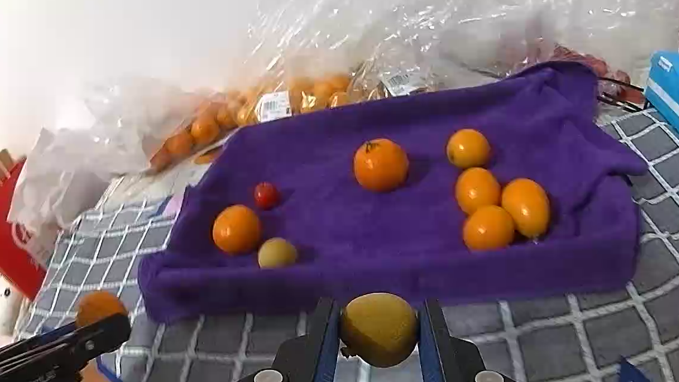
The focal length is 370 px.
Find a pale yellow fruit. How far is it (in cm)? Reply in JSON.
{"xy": [278, 253], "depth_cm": 24.7}
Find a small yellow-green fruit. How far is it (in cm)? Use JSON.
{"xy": [379, 328], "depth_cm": 10.7}
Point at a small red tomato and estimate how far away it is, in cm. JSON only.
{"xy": [266, 195], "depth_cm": 31.1}
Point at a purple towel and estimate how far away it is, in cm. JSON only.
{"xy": [420, 108], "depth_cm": 34.9}
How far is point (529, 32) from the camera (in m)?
0.313
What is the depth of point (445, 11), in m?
0.329
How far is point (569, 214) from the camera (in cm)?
22.6
